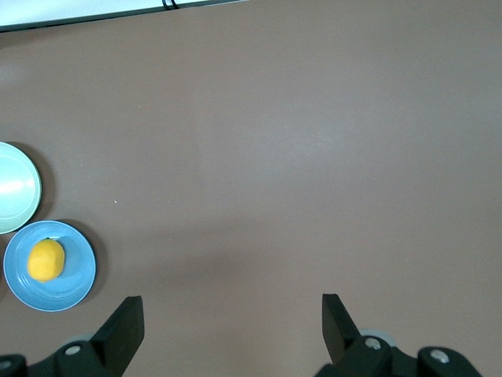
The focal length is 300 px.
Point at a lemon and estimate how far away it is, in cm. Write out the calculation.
Position in the image: (46, 260)
Opposite edges: (46, 239), (46, 281)
Apparent size = 281 - 239 = 42 px
Real size: about 8.7 cm
Depth = focal length * real size / apparent size = 300 * 8.7 / 42 = 62.1 cm
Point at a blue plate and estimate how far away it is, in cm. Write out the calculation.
Position in the image: (77, 288)
Opposite edges: (49, 221), (49, 311)
Apparent size = 311 - 221 = 90 px
Real size: about 19.8 cm
Depth = focal length * real size / apparent size = 300 * 19.8 / 90 = 66.0 cm
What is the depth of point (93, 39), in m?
0.64
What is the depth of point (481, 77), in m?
0.63
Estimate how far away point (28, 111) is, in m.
0.65
